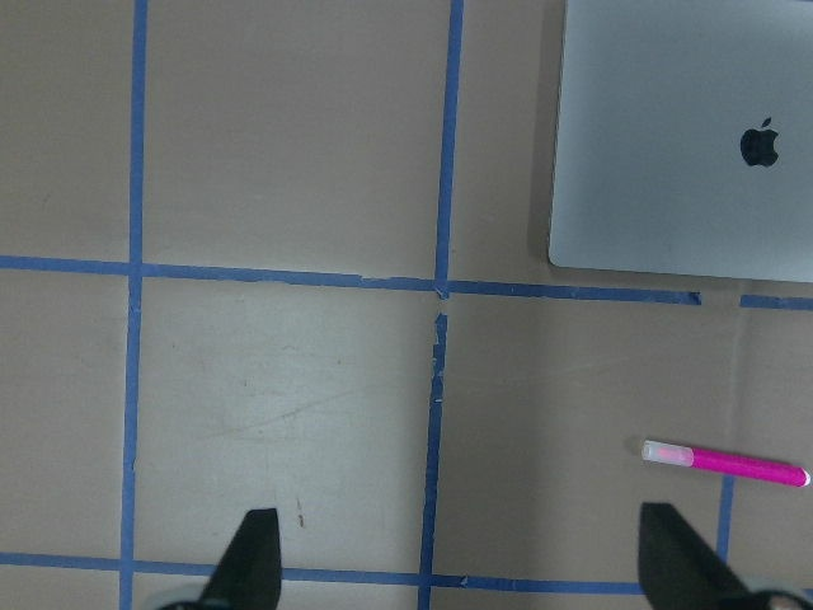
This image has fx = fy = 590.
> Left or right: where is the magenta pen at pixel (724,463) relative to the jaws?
right
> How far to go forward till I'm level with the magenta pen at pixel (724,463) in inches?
11.5
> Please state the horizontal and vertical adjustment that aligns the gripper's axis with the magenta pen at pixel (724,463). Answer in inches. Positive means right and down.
(9.3, 3.8)
